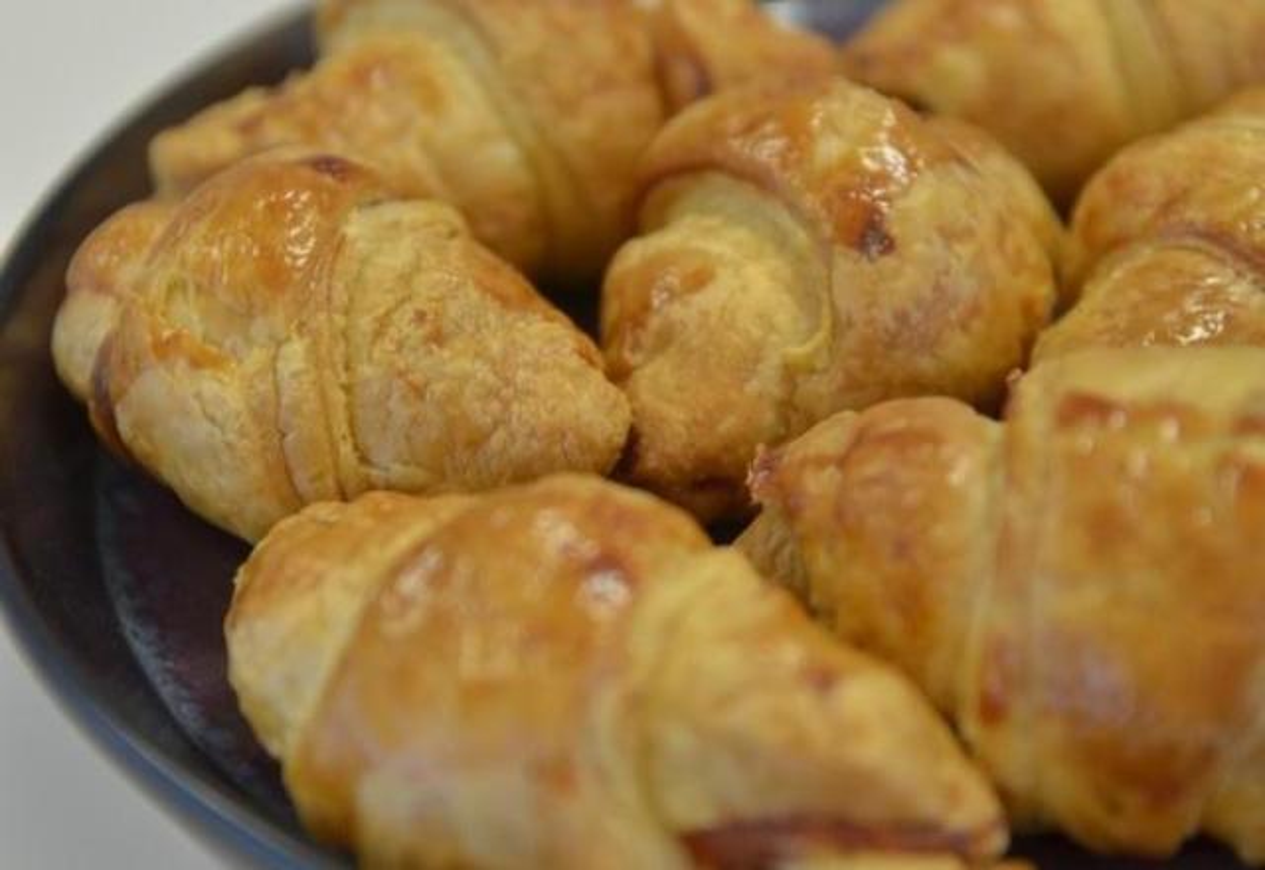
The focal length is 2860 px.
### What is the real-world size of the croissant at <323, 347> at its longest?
90 mm

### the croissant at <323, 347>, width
56 mm

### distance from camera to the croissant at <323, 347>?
447 mm

